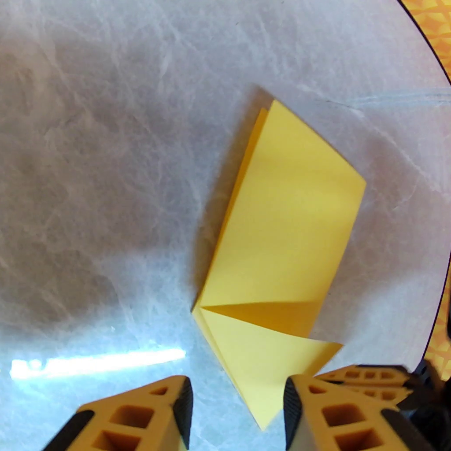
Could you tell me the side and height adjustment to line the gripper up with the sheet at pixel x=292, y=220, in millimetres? 43 mm to the right, 17 mm up.
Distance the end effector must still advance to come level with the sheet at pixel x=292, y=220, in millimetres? About 85 mm.
